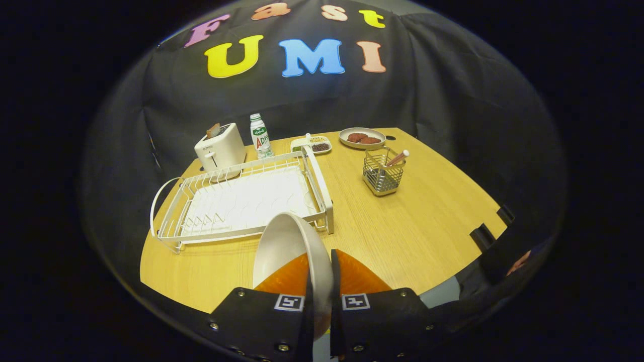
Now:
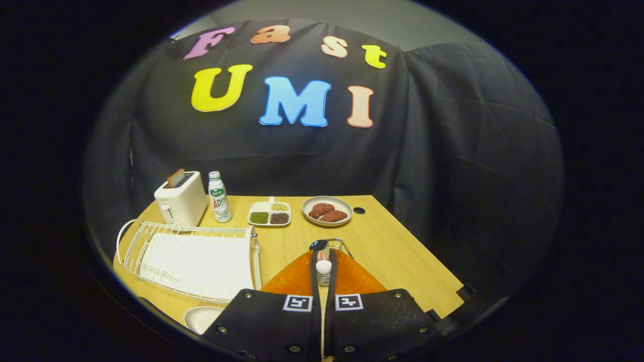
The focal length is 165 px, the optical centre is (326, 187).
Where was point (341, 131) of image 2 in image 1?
[359, 77]
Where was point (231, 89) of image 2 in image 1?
[247, 55]
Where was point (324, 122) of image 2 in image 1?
[342, 70]
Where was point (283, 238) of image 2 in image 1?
[328, 161]
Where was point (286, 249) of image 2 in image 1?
[336, 169]
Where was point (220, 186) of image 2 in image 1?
[262, 125]
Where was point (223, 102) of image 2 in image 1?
[242, 66]
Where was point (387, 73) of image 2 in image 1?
[388, 31]
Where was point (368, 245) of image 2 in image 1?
[406, 162]
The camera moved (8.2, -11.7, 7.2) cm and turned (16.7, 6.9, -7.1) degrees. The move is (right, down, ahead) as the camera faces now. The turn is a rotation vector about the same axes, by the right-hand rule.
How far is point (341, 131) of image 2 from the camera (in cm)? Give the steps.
In image 1: (359, 77)
Lens distortion: too large to triangulate
Depth: about 86.5 cm
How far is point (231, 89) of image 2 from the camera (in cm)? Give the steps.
In image 1: (247, 55)
Lens distortion: too large to triangulate
Depth: about 56.4 cm
